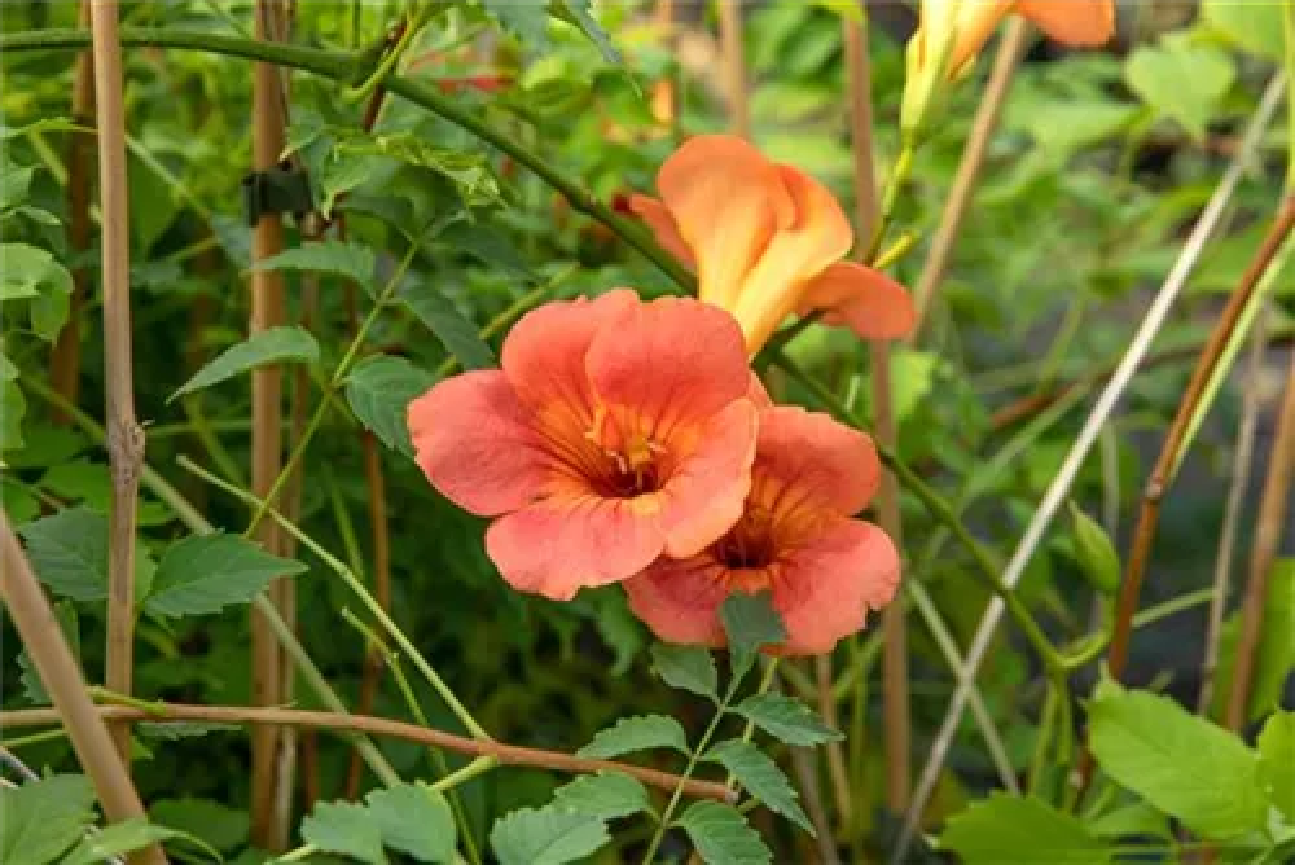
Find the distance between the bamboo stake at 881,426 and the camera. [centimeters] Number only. 79.8
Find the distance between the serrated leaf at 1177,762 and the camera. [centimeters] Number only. 68.6
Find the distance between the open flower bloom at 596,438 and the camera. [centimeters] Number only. 64.4
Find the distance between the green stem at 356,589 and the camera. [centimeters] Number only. 63.2
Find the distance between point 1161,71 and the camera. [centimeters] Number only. 97.1
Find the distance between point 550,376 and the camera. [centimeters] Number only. 63.9
